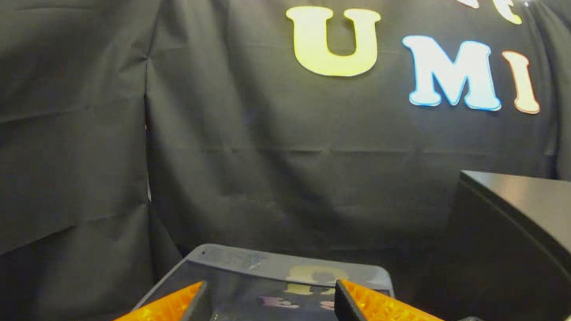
which one closer to camera, pixel (x=122, y=9) or pixel (x=467, y=190)? pixel (x=467, y=190)
Tell me how far into the scene pixel (x=177, y=143) sits, measured from the camera. No need to be exact. Say it as you would aloud. seventy-five centimetres
i need the depth for pixel (x=189, y=2)
No need to be exact. Say it as you would aloud. seventy-one centimetres
Estimate the distance from the camera to pixel (x=377, y=142). No need to be exact. Say it as you would aloud. eighty centimetres
Is pixel (x=228, y=95) less than 200 centimetres out from the lens? Reply YES or NO. YES
Could you tell me how far apart pixel (x=228, y=95) and pixel (x=377, y=142) really are? No need to be exact. Say it as you would aloud. fifty-one centimetres
